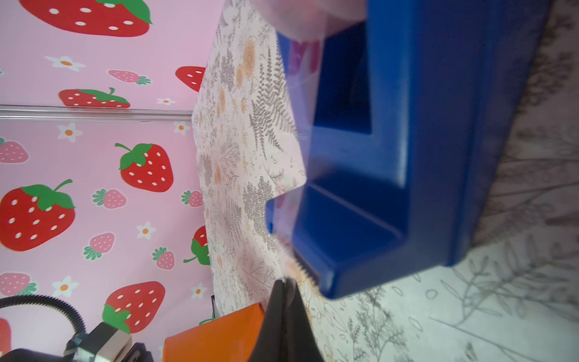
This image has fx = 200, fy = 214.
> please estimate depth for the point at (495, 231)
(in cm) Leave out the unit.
7.6
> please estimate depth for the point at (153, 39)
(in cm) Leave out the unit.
43.0
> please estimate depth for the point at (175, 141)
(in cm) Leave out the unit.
83.9
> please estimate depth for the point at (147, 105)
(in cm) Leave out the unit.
73.5
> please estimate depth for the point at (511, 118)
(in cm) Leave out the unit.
6.7
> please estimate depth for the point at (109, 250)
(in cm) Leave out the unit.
72.0
